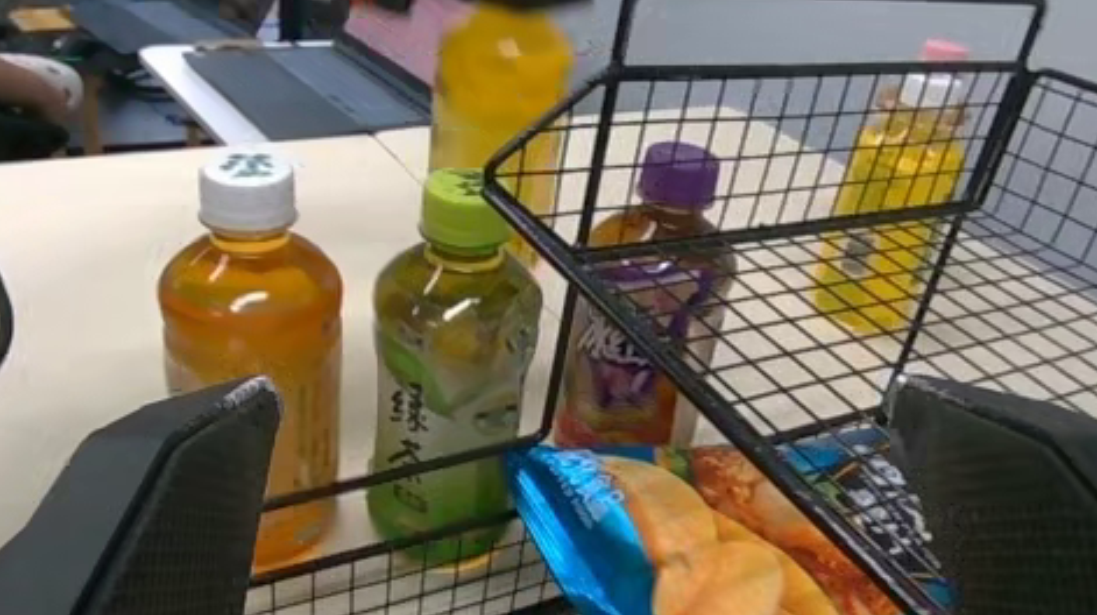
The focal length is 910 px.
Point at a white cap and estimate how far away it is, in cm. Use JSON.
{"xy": [245, 182], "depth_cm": 27.6}
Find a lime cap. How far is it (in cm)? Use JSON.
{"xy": [457, 217], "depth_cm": 29.1}
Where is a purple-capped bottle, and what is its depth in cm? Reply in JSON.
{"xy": [623, 399], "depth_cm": 36.8}
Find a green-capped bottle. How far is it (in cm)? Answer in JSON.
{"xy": [457, 306], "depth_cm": 30.1}
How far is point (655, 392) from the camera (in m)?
0.366
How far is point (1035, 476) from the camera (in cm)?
7.6
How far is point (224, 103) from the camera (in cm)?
108.1
